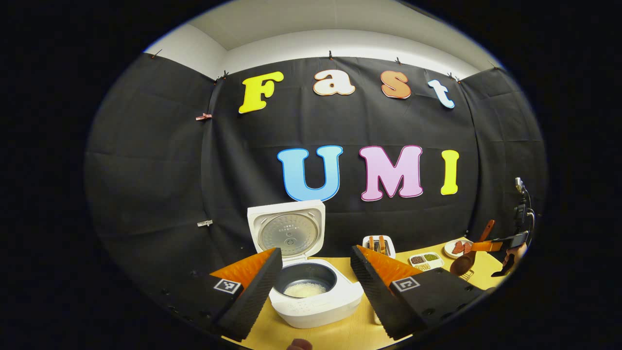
- i need the depth for the surface at x=415, y=175
- About 27.3 inches.
- Which of the two, the surface at x=200, y=148 or the surface at x=306, y=245, is further from the camera?
- The surface at x=200, y=148.
- I'm checking: the surface at x=385, y=154 further than 50 inches from the camera? (yes/no)
- No.
- Measure the surface at x=227, y=134 to the surface at x=200, y=148, straight line.
- About 8.2 inches.
- Is the gap between the camera and the surface at x=441, y=211 smaller than 20 inches? (yes/no)
- No.
- Does the surface at x=227, y=134 lie beyond 10 inches of the camera? (yes/no)
- Yes.
